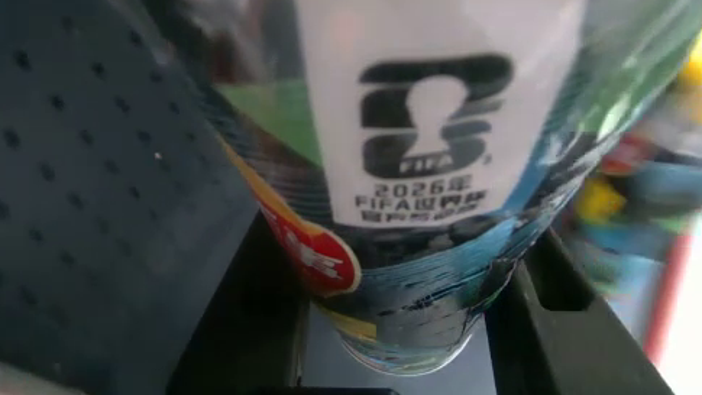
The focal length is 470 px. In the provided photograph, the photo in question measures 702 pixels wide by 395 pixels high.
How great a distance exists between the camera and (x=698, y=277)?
0.317 m

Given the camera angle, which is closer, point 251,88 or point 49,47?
point 251,88

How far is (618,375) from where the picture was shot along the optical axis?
64 millimetres

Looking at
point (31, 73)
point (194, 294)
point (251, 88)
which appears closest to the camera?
point (251, 88)

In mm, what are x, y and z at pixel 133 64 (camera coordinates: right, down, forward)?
(-116, -71, 252)

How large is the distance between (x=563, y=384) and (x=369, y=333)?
0.033 m

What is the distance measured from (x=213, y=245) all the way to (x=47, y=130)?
0.462 ft

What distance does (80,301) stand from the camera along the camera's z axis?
0.256 metres

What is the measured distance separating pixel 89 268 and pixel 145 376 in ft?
0.288

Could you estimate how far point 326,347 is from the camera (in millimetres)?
301

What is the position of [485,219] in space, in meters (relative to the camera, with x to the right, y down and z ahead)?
(0.015, 0.002, 0.053)

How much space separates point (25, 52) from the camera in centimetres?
20.5

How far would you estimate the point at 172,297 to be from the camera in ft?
1.047

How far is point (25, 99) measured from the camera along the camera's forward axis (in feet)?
0.691

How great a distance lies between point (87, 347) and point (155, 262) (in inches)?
2.33

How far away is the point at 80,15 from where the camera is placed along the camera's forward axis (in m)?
0.220

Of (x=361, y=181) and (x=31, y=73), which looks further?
(x=31, y=73)

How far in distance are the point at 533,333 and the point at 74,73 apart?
0.778 feet

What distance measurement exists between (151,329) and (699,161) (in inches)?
12.27

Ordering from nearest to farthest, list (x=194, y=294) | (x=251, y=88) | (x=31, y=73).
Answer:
(x=251, y=88) < (x=31, y=73) < (x=194, y=294)

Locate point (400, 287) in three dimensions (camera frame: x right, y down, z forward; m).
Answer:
(0.007, 0.012, 0.065)

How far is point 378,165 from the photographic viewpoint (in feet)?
0.147

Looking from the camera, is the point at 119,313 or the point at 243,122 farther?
the point at 119,313
